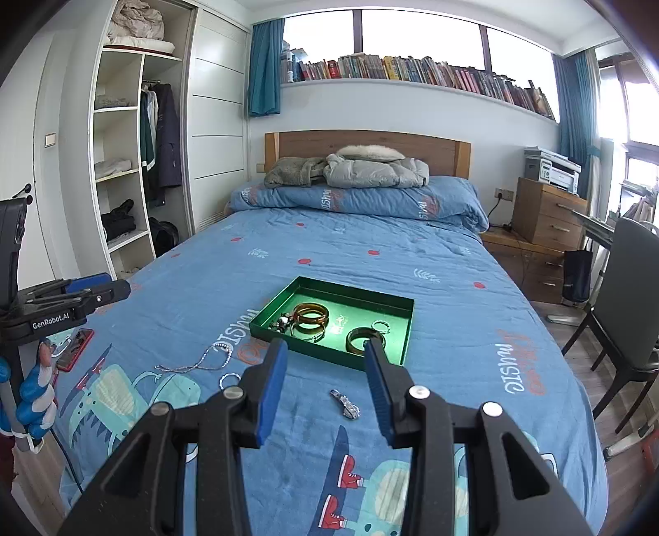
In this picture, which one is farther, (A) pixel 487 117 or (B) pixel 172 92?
(A) pixel 487 117

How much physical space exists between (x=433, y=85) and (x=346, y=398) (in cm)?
198.1

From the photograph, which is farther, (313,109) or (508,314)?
(313,109)

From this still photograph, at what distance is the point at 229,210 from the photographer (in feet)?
5.034

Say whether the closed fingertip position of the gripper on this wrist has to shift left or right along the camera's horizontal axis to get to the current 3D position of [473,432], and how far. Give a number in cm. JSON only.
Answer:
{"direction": "right", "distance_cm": 4.9}

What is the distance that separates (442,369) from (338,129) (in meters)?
1.792

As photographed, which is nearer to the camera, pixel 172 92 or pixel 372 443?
pixel 372 443

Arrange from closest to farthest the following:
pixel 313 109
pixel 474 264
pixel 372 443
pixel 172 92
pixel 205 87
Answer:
pixel 372 443 < pixel 474 264 < pixel 172 92 < pixel 205 87 < pixel 313 109

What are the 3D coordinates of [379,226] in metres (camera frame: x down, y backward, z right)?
(-0.244, -1.178, 0.256)

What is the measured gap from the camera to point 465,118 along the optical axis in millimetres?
1368

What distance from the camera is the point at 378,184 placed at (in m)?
1.314

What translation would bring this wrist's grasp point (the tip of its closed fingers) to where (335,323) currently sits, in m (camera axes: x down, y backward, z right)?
(0.061, -0.400, 0.019)

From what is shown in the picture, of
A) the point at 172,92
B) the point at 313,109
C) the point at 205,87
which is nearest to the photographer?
the point at 172,92

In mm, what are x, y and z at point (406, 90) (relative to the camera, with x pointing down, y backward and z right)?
(-1352, -1399, 582)

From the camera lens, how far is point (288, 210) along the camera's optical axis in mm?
1453

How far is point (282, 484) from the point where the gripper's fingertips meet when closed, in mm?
257

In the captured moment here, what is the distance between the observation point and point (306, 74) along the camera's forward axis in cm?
153.1

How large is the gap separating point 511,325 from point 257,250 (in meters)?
0.848

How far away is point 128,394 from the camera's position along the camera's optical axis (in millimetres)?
326

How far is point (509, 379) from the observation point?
1.166ft

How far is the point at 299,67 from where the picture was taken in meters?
1.507

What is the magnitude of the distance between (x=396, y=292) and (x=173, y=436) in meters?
0.645

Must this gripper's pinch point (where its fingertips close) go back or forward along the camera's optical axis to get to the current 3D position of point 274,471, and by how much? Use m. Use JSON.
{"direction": "forward", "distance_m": 0.125}

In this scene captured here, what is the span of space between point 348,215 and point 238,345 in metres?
1.050

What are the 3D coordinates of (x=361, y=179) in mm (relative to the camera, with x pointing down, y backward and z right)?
(-536, -1306, 192)

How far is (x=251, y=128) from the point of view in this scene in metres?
1.807

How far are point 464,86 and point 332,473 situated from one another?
217.9cm
